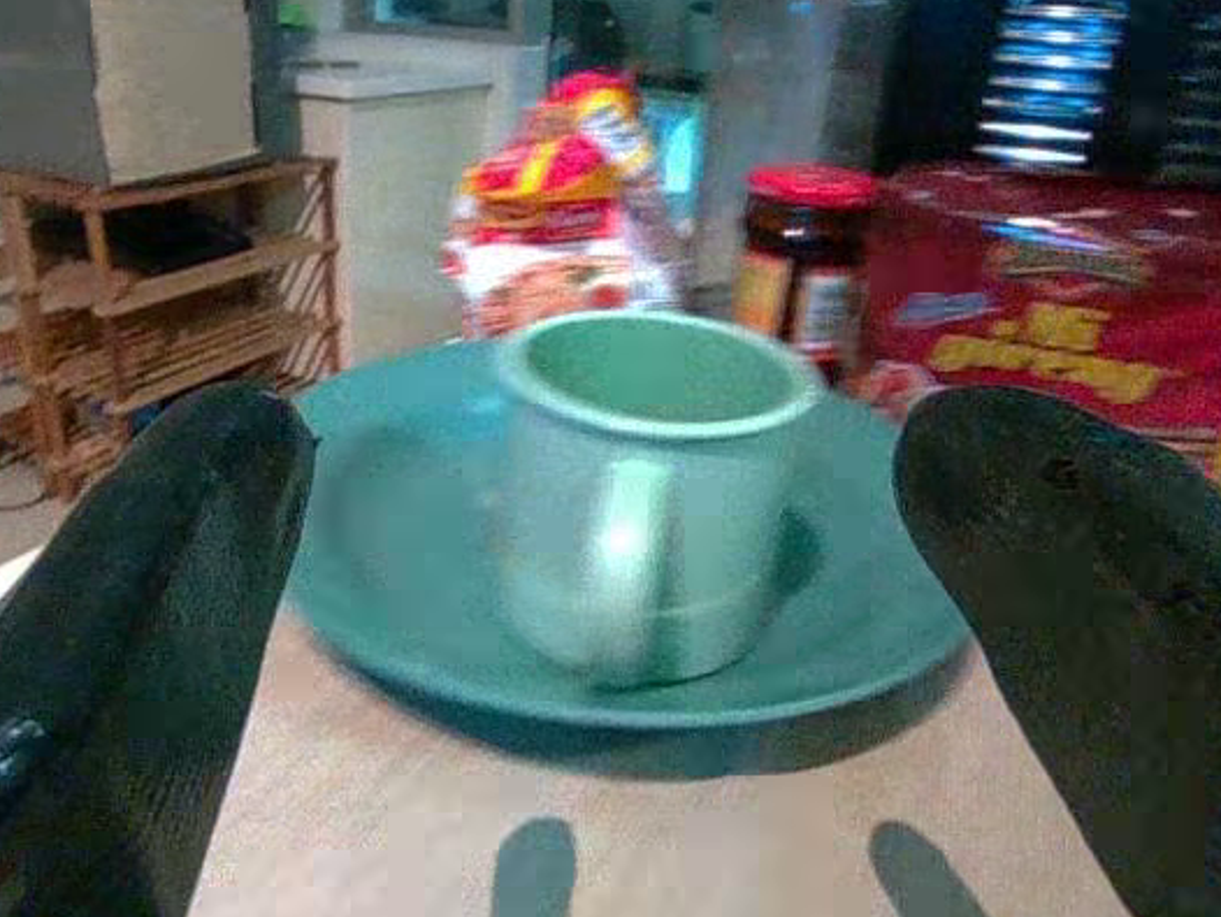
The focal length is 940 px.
> What's the camera's distance to the mug?
(A) 7.3 cm
(B) 20.9 cm
(C) 4.3 cm
(D) 12.3 cm
(B) 20.9 cm
> Looking at this photo, what's the depth of the red lid located at (x=818, y=186)?
(A) 18.9 cm
(B) 40.4 cm
(B) 40.4 cm
> the mug broader than 4 cm
(A) Yes
(B) No
(A) Yes
> How far off is the plate from whoever took this picture?
(A) 27.4 cm
(B) 14.6 cm
(C) 7.8 cm
(A) 27.4 cm
